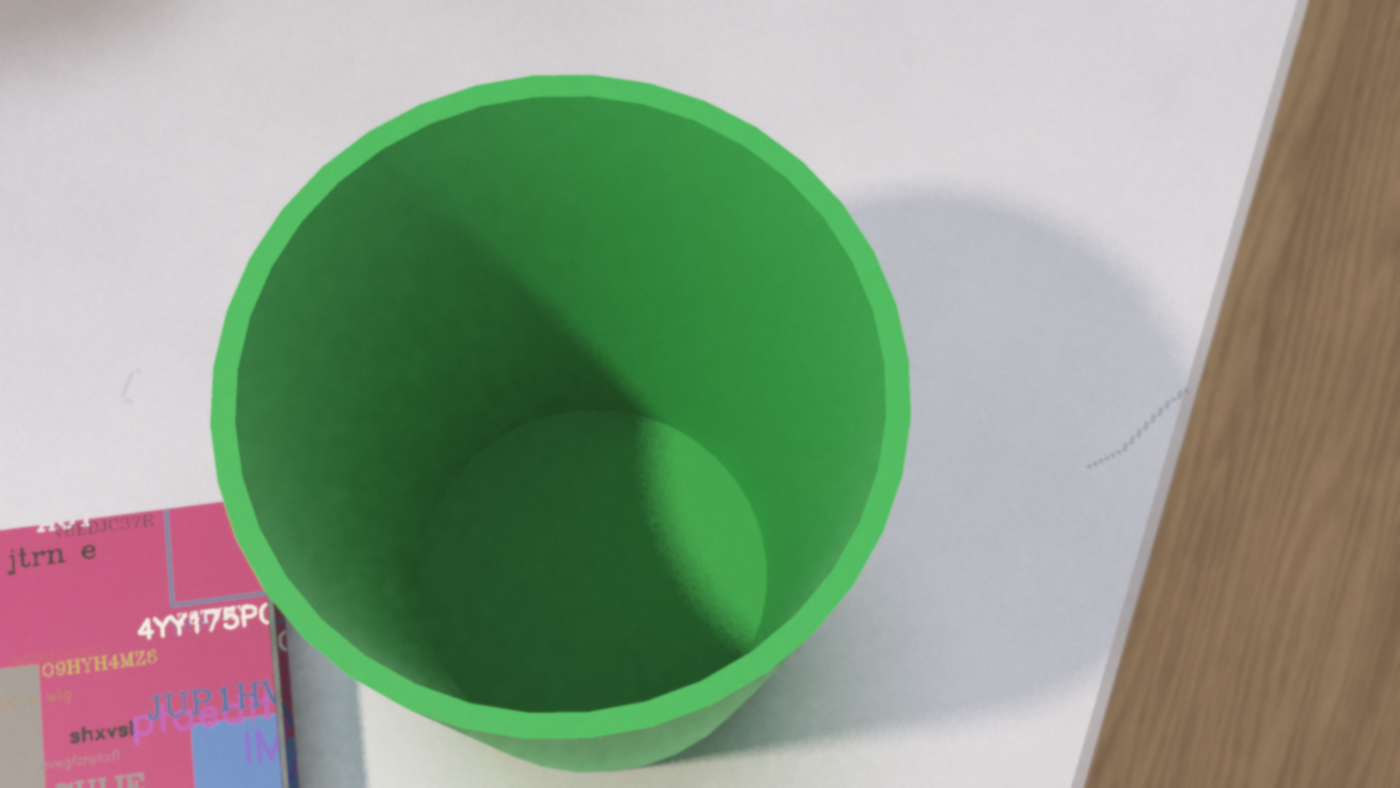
### How far back from the lens is the cup at (562, 414)?
Roughly 40.2 cm.

### For the spot at (103, 335) and the spot at (406, 247), whose distance to the camera is larger?
The spot at (103, 335).

### Depth estimate for the spot at (466, 689), please.
Roughly 38.8 cm.

### Work out how far the spot at (98, 777) is from the camera's viewpoint.
Roughly 37.0 cm.

### From this vantage point, how far off is the spot at (1217, 284)?
Roughly 41.3 cm.

### what depth is the spot at (1000, 239) at
Roughly 41.5 cm.

### I want to know how far the spot at (1115, 289) is from the camera.
Roughly 41.2 cm.

### I'm wondering how far the spot at (406, 247) is from the spot at (1000, 239).
Roughly 11.4 cm.

